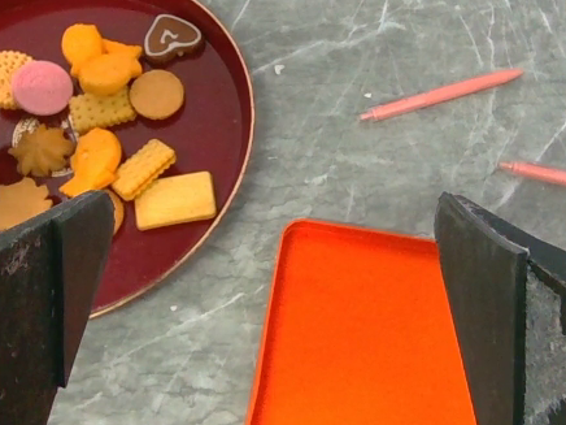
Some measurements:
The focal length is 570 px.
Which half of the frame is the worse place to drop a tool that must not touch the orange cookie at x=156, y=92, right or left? left
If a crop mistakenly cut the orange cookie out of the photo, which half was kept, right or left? right
